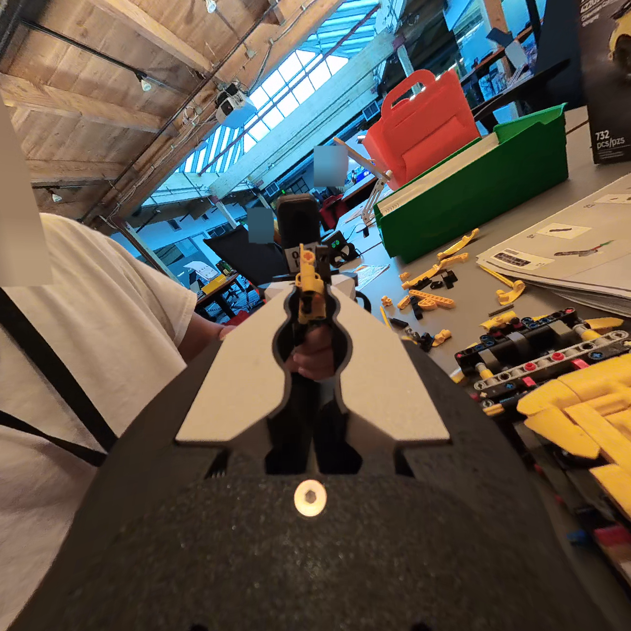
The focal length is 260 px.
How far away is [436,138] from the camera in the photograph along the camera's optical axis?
0.862 metres

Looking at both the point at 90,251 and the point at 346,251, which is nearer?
the point at 90,251

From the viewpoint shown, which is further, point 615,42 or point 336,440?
point 615,42

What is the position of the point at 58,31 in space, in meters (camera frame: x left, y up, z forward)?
(2.447, 2.713, 2.525)

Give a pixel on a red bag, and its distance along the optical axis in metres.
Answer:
(420,119), 0.845 metres

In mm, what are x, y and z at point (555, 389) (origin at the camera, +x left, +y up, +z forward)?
(-107, -33, 117)

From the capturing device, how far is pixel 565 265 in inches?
9.96

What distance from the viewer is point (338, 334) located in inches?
4.03

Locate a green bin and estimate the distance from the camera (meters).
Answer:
[478, 204], 0.434 meters

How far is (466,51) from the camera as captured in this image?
4.846 metres

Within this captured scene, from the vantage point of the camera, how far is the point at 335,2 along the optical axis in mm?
3857

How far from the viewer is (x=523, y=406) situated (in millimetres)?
119

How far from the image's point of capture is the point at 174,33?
3336 mm

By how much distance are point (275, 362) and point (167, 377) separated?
1.039 ft

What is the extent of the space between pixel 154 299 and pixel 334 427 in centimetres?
32.8

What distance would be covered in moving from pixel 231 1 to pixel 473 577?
545.3 cm

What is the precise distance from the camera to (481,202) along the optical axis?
0.432 m

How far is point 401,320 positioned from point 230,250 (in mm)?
997
